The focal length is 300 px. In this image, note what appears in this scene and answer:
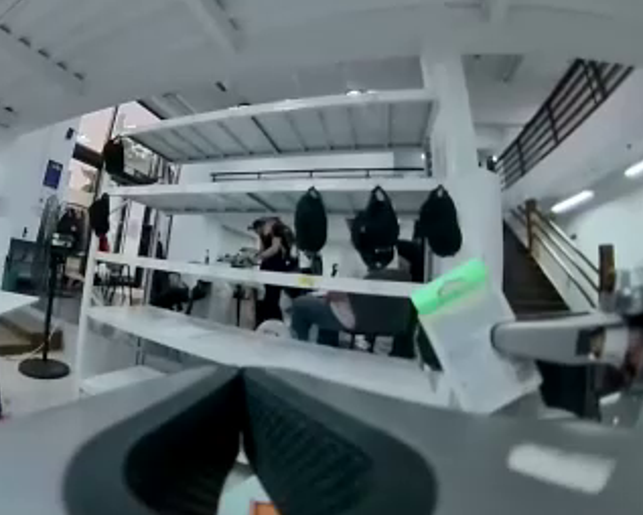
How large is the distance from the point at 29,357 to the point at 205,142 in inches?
91.53

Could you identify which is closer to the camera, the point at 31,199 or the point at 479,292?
the point at 479,292

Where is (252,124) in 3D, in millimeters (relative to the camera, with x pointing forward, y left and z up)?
(1608, 368, 756)

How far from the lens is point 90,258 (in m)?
1.532

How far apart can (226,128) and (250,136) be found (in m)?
0.180

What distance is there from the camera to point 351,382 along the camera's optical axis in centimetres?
127.5

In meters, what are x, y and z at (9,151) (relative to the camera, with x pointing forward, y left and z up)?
(2.670, 4.275, 1.404)

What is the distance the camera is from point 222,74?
2192 millimetres

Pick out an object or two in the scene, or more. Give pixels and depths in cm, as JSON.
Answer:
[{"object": "package", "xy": [463, 292], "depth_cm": 26.7}]

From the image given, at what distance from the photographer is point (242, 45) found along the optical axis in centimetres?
206.8

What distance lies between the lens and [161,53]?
2.127 metres

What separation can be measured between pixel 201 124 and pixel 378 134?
3.428 ft

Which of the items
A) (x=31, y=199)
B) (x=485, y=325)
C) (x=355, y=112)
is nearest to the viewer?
(x=485, y=325)

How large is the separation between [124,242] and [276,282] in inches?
219.50

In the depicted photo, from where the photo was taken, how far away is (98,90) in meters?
2.355

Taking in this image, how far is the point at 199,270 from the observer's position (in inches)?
55.17

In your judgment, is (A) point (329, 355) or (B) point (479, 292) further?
(A) point (329, 355)

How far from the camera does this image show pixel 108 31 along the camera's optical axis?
1.720 metres
